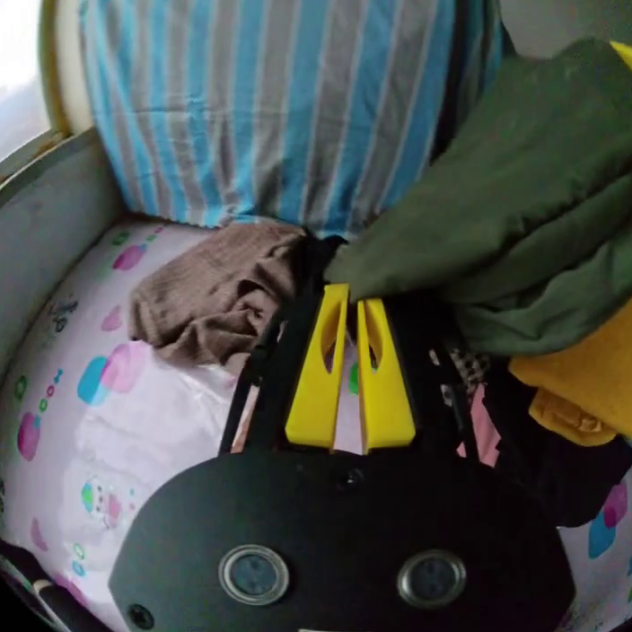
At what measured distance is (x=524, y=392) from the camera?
280mm

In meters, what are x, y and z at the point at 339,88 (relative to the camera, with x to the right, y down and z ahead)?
(0.038, -0.479, 0.395)

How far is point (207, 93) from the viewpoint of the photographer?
435 mm

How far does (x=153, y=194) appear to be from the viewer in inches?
28.06

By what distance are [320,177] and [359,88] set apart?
234mm

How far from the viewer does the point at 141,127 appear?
518mm

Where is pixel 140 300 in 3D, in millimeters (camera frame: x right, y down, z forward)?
(-389, -26, 486)

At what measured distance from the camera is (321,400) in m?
0.073

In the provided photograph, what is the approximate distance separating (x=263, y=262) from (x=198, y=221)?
43.2 cm

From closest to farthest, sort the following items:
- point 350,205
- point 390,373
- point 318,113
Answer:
point 390,373, point 318,113, point 350,205

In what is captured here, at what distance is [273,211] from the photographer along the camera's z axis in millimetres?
671

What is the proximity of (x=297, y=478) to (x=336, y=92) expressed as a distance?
620 millimetres

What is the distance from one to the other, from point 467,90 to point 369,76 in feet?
0.751

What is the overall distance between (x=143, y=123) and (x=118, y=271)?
46.8 cm

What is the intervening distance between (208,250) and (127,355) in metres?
0.337

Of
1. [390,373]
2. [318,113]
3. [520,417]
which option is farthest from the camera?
[318,113]

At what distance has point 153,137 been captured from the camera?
1.782ft

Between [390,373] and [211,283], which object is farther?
[211,283]

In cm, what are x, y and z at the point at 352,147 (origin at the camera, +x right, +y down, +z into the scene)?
(7.7, -38.4, 49.3)

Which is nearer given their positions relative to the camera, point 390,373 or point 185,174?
point 390,373

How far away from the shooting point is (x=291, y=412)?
70 mm

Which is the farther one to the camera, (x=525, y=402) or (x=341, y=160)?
(x=341, y=160)

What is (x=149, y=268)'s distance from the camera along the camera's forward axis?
69.1cm
